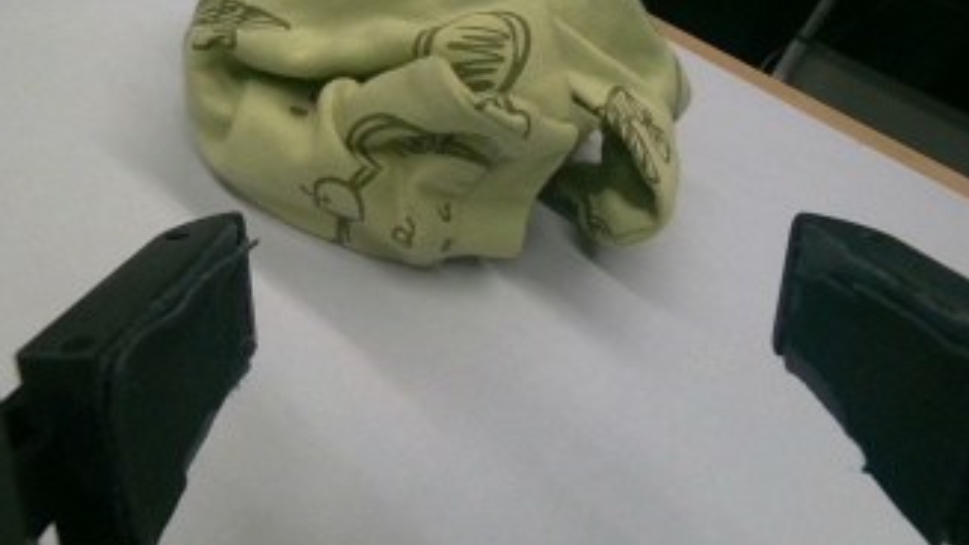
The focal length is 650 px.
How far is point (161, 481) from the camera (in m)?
0.070
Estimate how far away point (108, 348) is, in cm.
6.2
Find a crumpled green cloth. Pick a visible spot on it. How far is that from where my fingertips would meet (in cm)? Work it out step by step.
Where the fingertips would meet: at (512, 238), depth ≈ 11.2 cm
Crumpled green cloth: at (428, 69), depth ≈ 16.9 cm
Forward = object depth - fingertip depth = 16.9 - 11.2 = 5.7 cm
Right of the fingertips ≈ -1.7 cm
Down from the fingertips ≈ -4.1 cm
Total distance = √(forward² + right² + down²) = √(5.7² + (-1.7)² + (-4.1)²) = 7.2 cm
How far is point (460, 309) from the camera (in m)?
0.199
